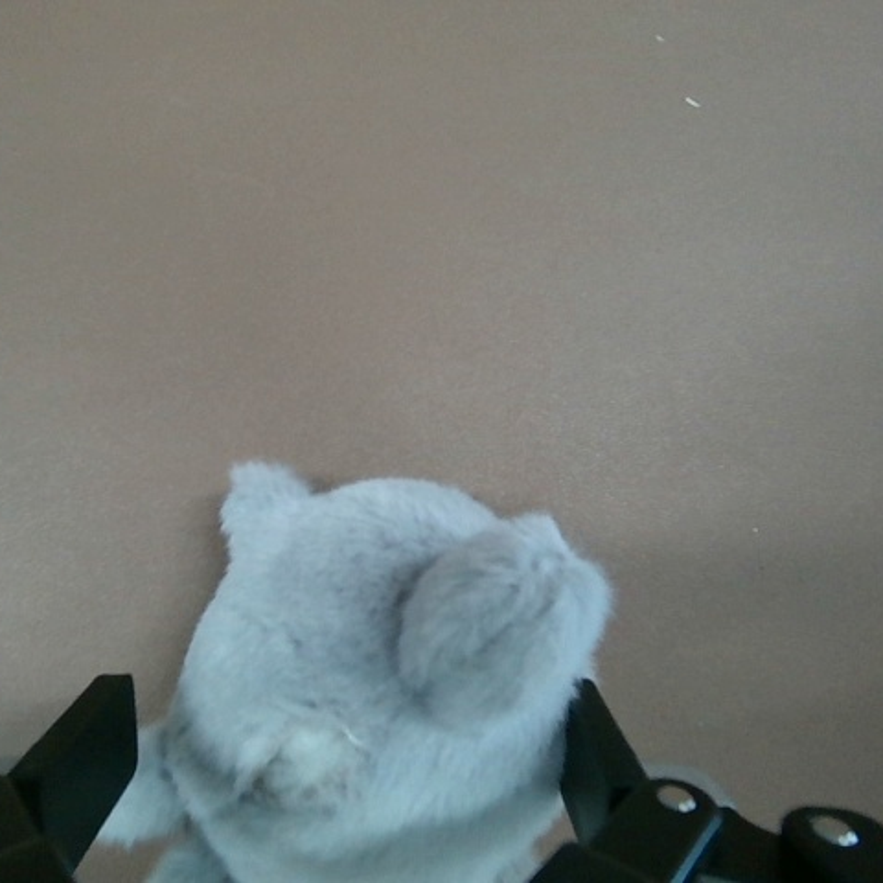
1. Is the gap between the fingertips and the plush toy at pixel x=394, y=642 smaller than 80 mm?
Yes.
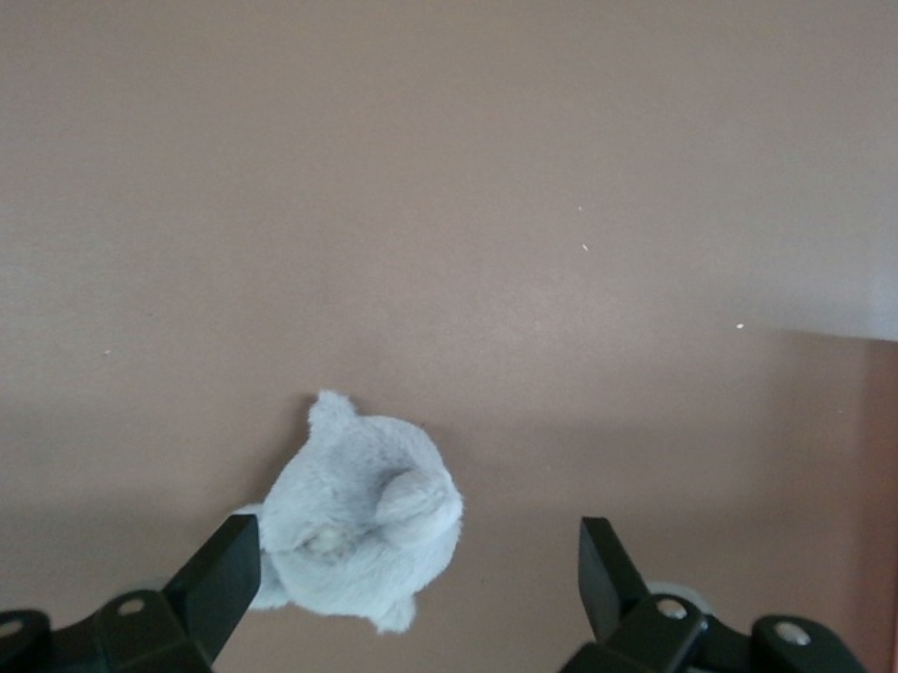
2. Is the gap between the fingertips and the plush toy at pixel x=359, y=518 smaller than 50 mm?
No.
